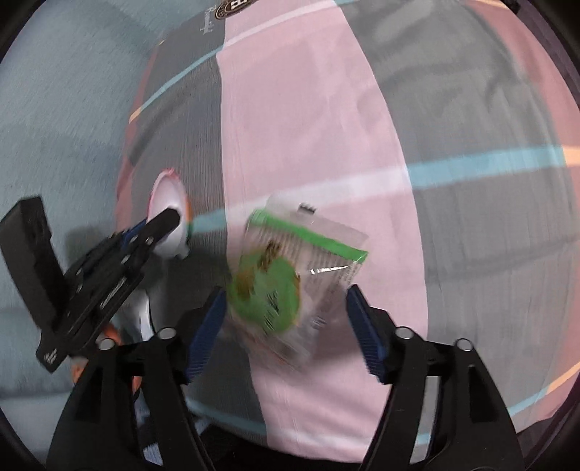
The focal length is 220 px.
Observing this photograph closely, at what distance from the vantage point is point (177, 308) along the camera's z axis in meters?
0.189

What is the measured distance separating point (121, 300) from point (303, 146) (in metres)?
0.155

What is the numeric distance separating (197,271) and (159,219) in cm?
5.6

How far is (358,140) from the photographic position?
12.7cm

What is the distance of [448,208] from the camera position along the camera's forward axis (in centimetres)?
10.5

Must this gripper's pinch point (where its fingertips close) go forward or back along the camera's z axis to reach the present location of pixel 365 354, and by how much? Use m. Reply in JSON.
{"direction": "back", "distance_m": 0.049}

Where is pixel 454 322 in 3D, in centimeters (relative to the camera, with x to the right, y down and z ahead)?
(10.3, 5.4, 10.0)

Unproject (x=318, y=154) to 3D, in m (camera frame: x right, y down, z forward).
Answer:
(0.021, -0.052, 0.138)

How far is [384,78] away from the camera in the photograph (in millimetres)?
118

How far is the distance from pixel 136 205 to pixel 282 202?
194 millimetres

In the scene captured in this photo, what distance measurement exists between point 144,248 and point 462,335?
21.8 centimetres

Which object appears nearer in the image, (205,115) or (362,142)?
(362,142)

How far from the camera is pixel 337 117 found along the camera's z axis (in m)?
0.133

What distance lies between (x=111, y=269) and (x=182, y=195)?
80 millimetres

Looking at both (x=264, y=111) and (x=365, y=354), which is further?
(x=264, y=111)

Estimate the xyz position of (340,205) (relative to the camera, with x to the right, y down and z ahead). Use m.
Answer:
(0.033, -0.017, 0.132)

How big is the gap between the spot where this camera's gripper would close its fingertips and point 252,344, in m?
0.062

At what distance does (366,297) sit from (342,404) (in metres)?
0.088

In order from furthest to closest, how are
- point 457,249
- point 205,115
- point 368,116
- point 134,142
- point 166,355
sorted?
point 134,142 → point 205,115 → point 368,116 → point 457,249 → point 166,355

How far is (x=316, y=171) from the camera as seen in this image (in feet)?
0.454

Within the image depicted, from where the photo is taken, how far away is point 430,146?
108 millimetres

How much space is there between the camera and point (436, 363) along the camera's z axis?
0.198ft

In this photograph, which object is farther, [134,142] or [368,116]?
[134,142]

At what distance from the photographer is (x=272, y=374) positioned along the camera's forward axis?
0.149m

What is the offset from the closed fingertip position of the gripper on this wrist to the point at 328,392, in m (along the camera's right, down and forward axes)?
(0.030, 0.079, 0.002)

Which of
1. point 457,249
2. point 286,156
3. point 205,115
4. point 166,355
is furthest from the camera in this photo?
point 205,115

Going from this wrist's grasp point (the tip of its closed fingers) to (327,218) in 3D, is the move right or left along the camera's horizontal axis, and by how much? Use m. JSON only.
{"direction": "right", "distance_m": 0.024}
